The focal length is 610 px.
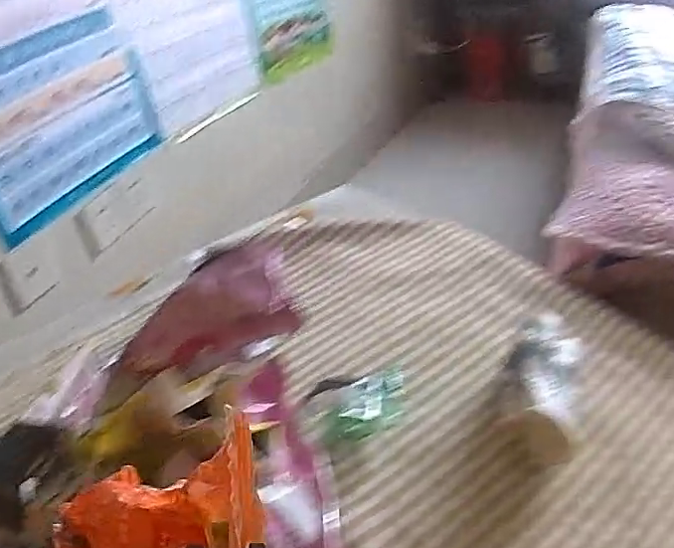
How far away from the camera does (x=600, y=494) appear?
28.5cm

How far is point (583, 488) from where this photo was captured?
0.291 m

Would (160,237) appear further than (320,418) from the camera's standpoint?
Yes

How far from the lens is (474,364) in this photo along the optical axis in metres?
0.385

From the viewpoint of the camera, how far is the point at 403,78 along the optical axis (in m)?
2.205

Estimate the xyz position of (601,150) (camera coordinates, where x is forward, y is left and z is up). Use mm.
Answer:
(593, -279, 140)

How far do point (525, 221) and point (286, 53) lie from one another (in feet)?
2.370

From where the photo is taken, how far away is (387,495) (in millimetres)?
303

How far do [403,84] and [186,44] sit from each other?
1.233 m

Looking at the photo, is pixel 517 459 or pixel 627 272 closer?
pixel 517 459

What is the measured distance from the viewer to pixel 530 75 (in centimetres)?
235.1

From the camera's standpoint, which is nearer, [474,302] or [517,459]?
[517,459]

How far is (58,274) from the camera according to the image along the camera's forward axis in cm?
89.8

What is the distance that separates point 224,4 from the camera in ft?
4.025

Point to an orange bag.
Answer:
(146, 542)

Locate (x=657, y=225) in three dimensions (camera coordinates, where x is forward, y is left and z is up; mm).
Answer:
(429, -249, 50)

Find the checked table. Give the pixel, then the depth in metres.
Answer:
(569, 532), 0.269 metres

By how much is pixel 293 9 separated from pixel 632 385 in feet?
4.547

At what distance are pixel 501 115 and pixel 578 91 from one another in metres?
0.371
